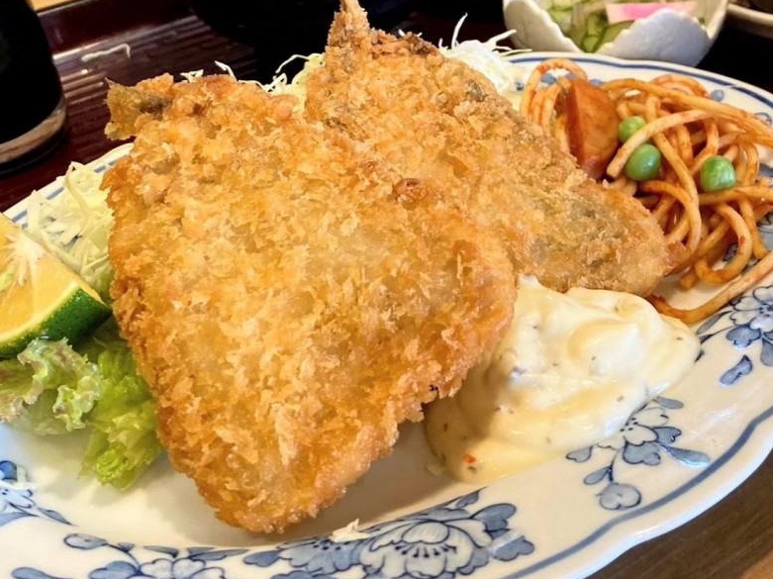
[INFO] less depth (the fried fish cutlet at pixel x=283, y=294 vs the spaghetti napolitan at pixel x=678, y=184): the fried fish cutlet
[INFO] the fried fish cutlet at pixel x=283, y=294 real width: 9.3 centimetres
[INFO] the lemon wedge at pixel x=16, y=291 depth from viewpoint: 42.3 centimetres
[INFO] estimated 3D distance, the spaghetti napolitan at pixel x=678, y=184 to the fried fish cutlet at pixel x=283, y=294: 15.8 centimetres
